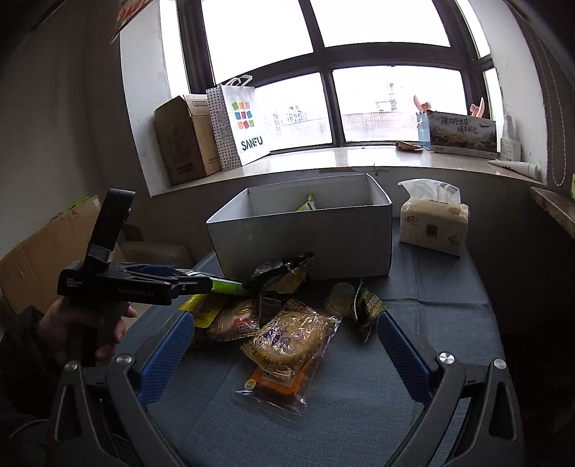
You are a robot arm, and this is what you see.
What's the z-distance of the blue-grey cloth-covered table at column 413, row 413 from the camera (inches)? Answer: 5.5 inches
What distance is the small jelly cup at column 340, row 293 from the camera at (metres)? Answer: 0.276 metres
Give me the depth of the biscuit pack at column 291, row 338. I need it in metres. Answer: 0.225 metres
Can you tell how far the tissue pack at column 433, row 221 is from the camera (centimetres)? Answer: 32.9 centimetres
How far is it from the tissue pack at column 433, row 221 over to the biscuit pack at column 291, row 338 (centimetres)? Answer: 31.6 centimetres
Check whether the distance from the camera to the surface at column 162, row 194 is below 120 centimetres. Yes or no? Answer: yes
